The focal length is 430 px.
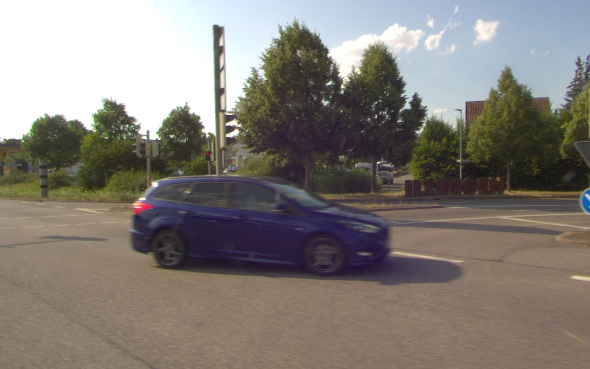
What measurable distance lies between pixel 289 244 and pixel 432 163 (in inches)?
1210

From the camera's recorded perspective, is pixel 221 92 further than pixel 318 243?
Yes

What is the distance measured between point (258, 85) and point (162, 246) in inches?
696

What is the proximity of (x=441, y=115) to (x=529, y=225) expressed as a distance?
26.3 meters

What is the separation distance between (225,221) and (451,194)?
21.0m

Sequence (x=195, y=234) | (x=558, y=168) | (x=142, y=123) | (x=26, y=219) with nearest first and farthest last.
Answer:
(x=195, y=234) → (x=26, y=219) → (x=558, y=168) → (x=142, y=123)

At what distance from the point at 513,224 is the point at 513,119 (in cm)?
1942

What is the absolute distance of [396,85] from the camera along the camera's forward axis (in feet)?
85.2

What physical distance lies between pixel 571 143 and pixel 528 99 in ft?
18.0

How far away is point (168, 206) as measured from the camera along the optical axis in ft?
23.7

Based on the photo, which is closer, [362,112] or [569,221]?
[569,221]

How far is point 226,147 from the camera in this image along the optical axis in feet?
49.4

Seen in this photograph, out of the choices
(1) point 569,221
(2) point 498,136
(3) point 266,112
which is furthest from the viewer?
(2) point 498,136

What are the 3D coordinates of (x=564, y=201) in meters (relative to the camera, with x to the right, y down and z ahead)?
(15.75, 0.97, 23.58)

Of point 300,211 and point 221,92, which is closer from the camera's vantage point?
point 300,211

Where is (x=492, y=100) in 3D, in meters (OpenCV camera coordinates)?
(13.60, -5.59, 28.17)

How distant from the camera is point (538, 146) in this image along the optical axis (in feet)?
89.3

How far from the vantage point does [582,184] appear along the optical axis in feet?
101

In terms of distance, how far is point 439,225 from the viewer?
1261 cm

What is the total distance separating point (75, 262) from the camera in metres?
8.01

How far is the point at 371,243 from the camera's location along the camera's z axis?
261 inches

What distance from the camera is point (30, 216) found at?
674 inches

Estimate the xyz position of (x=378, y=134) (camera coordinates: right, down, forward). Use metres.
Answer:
(4.84, -2.78, 24.44)
